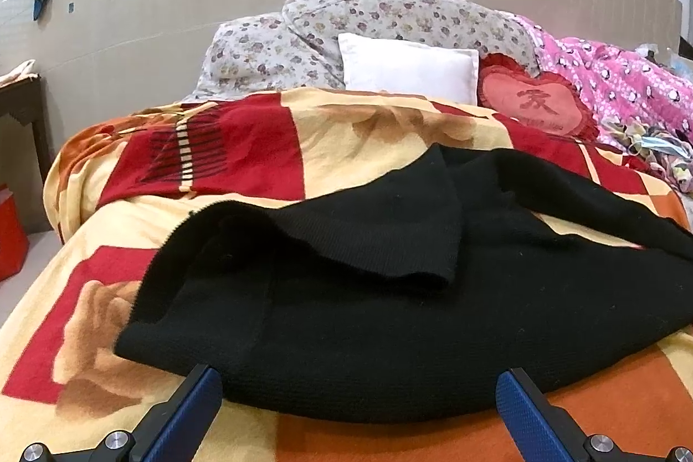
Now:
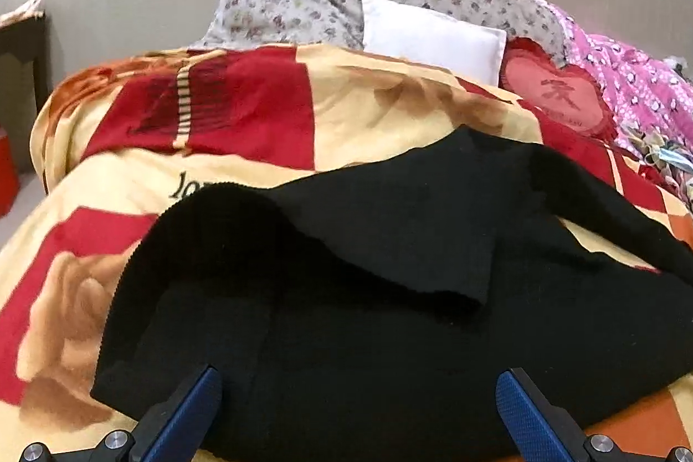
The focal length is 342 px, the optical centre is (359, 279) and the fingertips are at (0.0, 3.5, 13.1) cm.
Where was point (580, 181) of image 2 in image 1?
[552, 177]
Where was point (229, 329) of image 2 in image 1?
[233, 322]
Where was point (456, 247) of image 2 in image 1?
[423, 239]
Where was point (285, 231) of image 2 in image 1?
[275, 242]
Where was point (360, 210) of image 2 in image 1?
[339, 221]
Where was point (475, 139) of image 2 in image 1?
[445, 154]
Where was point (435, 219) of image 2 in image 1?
[405, 221]
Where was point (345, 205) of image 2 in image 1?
[325, 219]
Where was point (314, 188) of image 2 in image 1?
[299, 209]
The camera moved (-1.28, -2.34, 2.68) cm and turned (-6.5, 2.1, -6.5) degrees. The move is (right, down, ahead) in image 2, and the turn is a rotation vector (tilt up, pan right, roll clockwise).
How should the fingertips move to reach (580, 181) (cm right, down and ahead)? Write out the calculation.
Match in image 1: (552, 177)
Lens distortion: too large to triangulate
Depth ~ 25.3 cm
Right of the camera ~ 20.0 cm
Down from the camera ~ -8.9 cm
From the fingertips = (right, down, depth) - fingertips = (20.0, -8.9, 25.3) - (0.0, 3.5, 13.1) = (20.0, -12.4, 12.2) cm
Would closing now pinch that exact spot? no
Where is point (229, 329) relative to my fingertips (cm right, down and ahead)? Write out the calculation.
Match in image 1: (233, 322)
Lens distortion: small
Without the rotation = (233, 322) rotated by (6.5, -2.1, 6.5) degrees = (217, 268)
Disparity in y = 268 - 329 = -61 px
Pixels from centre = 268 - 279 = -11 px
Depth = (focal length * move down - pixels from centre * move ahead) / disparity = (342 * (-2.34) - (-11) * 2.68) / (-61) = (-800.28 - (-29.48)) / (-61) = -770.8 / (-61) = 12.6 cm
Right of the camera ~ -5.1 cm
Down from the camera ~ 1.9 cm
From the fingertips = (right, down, depth) - fingertips = (-5.1, 1.9, 12.6) - (0.0, 3.5, 13.1) = (-5.1, -1.6, -0.5) cm
Would closing now pinch that exact spot? no
